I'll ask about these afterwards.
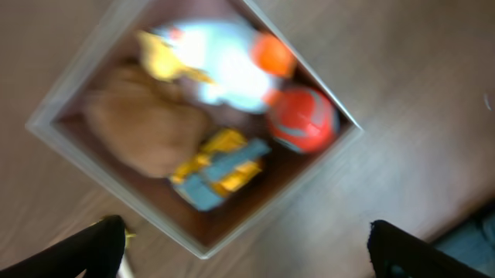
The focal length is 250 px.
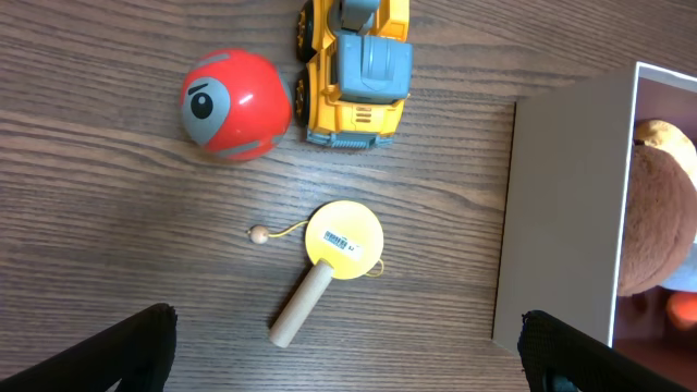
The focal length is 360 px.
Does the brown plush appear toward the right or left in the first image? left
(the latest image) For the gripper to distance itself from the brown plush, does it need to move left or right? left
